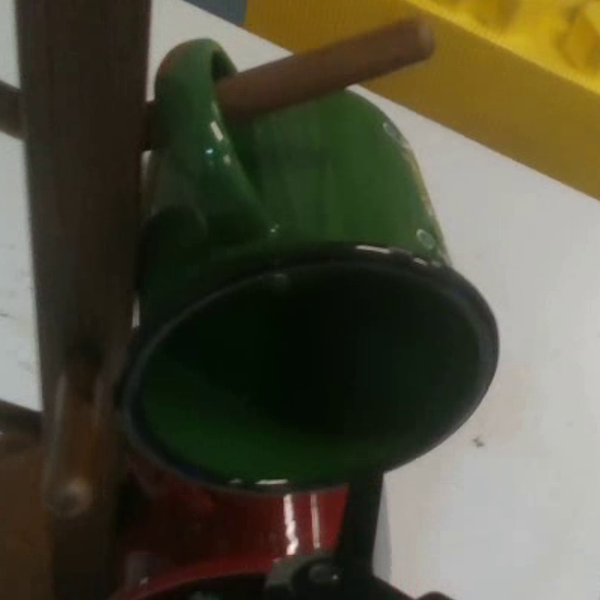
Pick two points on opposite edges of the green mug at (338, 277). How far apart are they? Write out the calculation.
True size ≈ 7.6 cm
Edges: (140, 255), (479, 294)
Size in pixels = √((479 − 140)² + (294 − 255)²) = 341 px
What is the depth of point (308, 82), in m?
0.180
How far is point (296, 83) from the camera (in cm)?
18.0
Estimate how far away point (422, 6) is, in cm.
84.9
